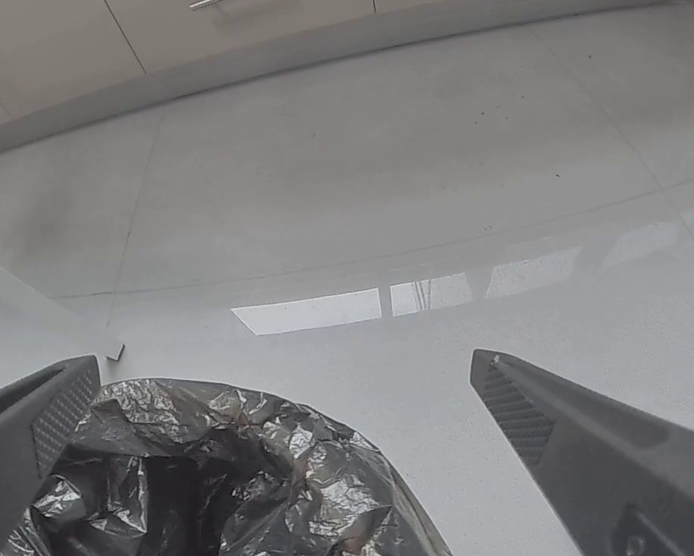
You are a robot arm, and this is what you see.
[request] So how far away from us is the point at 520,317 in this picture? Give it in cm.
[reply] 44.7
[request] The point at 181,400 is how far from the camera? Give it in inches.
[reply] 7.8
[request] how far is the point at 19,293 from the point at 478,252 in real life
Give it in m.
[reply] 0.521
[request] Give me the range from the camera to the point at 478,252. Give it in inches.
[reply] 19.3
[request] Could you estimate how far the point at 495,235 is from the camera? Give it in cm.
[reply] 49.6
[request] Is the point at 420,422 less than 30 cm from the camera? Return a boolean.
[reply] false
